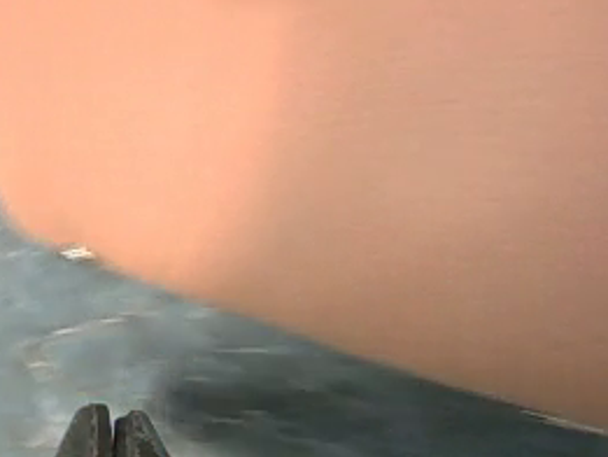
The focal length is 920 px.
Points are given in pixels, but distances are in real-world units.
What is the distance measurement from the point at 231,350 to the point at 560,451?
0.05 meters

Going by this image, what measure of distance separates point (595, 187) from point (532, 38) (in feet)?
0.05

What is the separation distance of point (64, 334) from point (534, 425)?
0.09 metres

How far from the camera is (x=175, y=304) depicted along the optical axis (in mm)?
143

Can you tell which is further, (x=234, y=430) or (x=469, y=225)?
(x=234, y=430)

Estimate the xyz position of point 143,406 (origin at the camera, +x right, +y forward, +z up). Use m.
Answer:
(-0.027, 0.152, -0.030)

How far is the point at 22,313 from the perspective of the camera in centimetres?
16.7

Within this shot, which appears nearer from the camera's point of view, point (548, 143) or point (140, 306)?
point (548, 143)

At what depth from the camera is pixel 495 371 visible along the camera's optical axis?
0.328 feet

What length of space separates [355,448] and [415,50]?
0.06m

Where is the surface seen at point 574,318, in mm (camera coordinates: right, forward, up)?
(25, 93, -9)

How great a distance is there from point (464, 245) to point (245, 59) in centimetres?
3.1

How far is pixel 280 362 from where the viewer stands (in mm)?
134

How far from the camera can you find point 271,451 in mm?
138

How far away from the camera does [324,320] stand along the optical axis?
0.361 feet

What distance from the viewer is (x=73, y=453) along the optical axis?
0.374 ft

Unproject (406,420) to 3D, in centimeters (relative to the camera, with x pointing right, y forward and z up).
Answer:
(1.3, 12.4, -2.6)

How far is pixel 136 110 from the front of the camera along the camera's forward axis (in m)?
0.11

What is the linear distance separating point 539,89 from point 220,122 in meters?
0.04

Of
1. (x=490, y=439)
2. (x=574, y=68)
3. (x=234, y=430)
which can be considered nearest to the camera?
(x=574, y=68)

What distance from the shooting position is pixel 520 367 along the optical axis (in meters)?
0.10

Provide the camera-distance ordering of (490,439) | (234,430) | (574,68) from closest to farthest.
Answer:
(574,68) → (490,439) → (234,430)

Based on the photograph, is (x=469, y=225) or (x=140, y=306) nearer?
(x=469, y=225)
